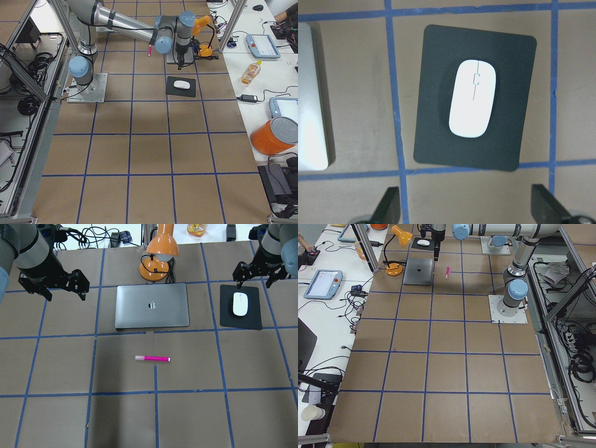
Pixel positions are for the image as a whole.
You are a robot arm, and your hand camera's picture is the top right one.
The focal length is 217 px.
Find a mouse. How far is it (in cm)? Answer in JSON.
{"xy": [473, 105], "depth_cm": 30.8}
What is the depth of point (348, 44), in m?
0.310
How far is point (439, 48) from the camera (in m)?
0.314
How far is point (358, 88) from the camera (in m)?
0.320
